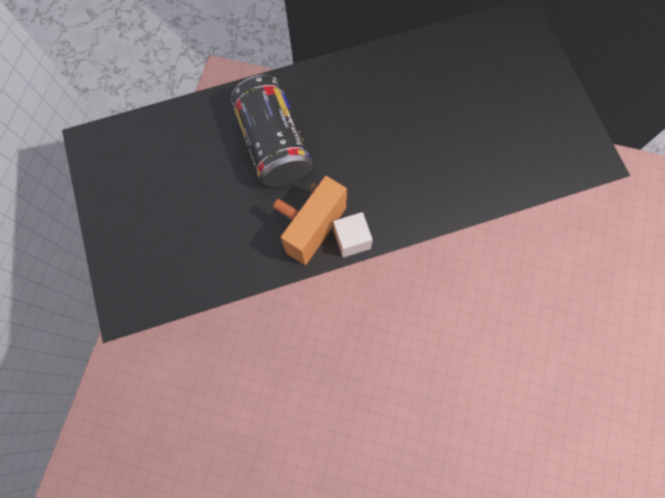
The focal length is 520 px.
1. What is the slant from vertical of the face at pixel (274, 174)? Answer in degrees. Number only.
0
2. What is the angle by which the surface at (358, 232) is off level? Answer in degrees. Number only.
0
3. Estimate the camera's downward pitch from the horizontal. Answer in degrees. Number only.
73
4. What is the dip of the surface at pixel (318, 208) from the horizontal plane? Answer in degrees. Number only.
0
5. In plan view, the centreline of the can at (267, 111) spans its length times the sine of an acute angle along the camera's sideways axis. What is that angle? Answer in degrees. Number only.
17
